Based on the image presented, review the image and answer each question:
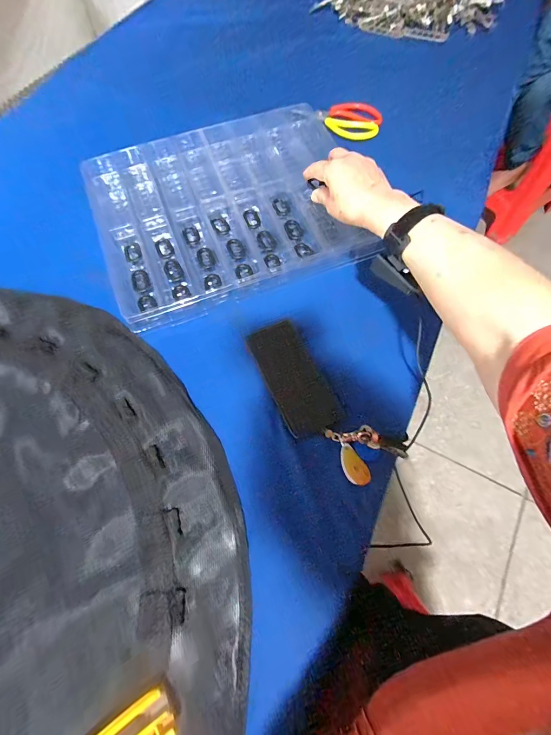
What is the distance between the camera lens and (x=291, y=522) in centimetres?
39.7

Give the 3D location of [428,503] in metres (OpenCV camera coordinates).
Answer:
(0.496, 0.440, 1.055)

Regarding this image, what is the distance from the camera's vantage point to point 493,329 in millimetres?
295

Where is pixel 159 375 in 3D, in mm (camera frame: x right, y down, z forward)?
(-164, 11, 464)

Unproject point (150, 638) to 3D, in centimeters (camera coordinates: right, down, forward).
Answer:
(-13.2, 28.7, 34.4)

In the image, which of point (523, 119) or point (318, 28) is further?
point (523, 119)

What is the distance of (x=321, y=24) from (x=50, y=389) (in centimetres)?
116.2

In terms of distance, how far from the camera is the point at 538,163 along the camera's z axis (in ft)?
4.016

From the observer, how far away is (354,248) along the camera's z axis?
512mm

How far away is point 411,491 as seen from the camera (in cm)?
106.2

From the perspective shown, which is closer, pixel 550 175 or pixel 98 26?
pixel 550 175

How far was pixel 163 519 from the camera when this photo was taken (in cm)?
38.6

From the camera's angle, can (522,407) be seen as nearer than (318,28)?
Yes

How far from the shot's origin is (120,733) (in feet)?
1.000

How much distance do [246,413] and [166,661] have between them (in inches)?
10.70

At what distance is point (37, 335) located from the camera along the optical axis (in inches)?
19.74

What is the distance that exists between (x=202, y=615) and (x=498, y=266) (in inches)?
18.01

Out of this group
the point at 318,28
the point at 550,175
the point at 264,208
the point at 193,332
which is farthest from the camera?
the point at 550,175

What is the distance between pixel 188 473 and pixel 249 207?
436 mm

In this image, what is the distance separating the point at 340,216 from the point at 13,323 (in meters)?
0.527

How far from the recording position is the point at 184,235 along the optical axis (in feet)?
1.775

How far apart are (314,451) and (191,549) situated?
18.4 cm

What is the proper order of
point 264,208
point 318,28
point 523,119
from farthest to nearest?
1. point 523,119
2. point 318,28
3. point 264,208
